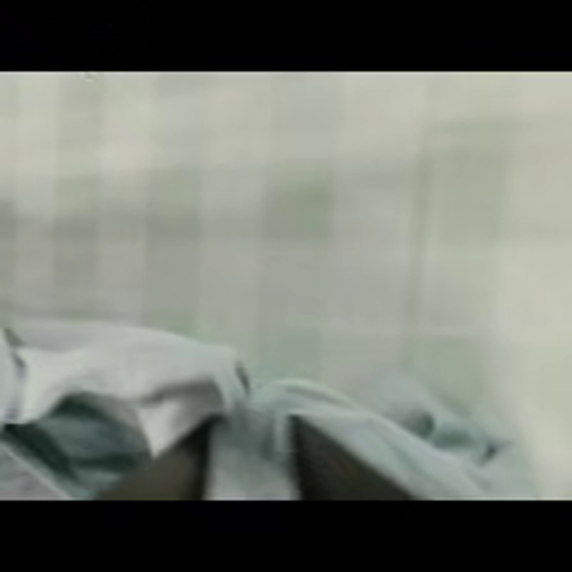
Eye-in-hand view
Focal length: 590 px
Find the distance between pixel (399, 105) and pixel (320, 243).
a: 0.037 m
b: 0.072 m
c: 0.052 m
d: 0.101 m
Answer: b
how far between pixel (300, 435) and pixel (21, 159)
a: 1.168 m
b: 0.613 m
c: 0.169 m
d: 0.322 m
Answer: d
Pixel (320, 243) and pixel (39, 139): which is further from the camera?
a: pixel (39, 139)
b: pixel (320, 243)
Answer: a
Give me the range from the camera to pixel (550, 256).
a: 0.072 m
b: 0.131 m
c: 0.429 m
d: 0.237 m
Answer: d
ok so pixel (323, 292) and pixel (21, 159), which one is further away from the camera in this shot
a: pixel (21, 159)
b: pixel (323, 292)
Answer: a
Which object has the greater depth, pixel (399, 105) or pixel (300, 435)?
a: pixel (300, 435)
b: pixel (399, 105)
Answer: b
How far is it from pixel (323, 292) over to pixel (39, 139)?
a: 0.115 m
b: 0.233 m
Answer: b
